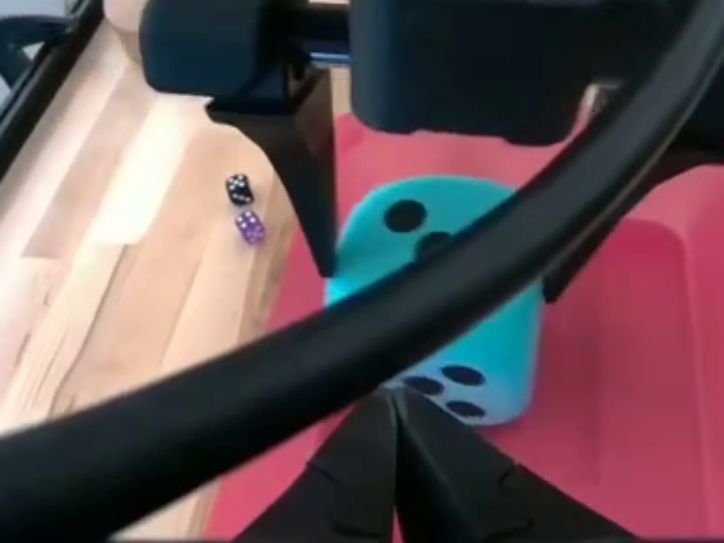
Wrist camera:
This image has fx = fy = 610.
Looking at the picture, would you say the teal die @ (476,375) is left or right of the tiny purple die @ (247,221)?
right
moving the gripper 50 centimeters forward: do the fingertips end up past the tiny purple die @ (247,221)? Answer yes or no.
Yes
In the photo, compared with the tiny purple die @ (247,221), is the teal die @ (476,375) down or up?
down
